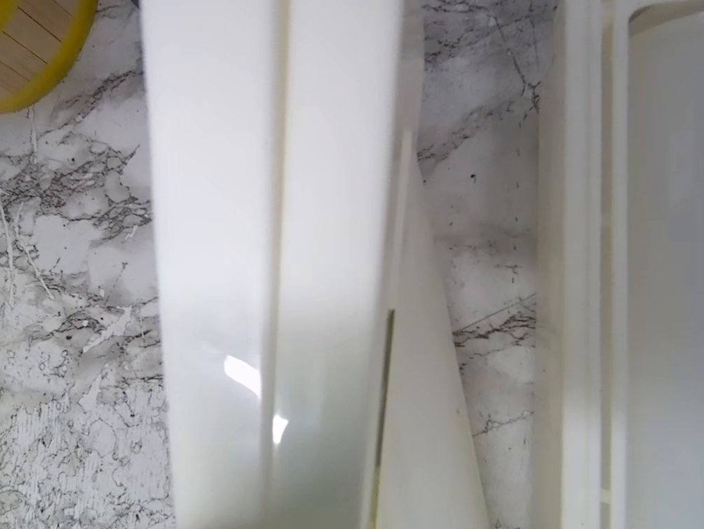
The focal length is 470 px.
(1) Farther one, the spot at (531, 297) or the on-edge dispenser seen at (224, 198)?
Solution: spot at (531, 297)
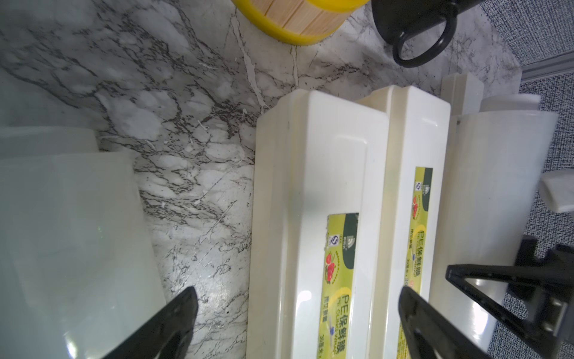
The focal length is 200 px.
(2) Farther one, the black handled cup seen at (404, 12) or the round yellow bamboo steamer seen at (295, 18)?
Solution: black handled cup
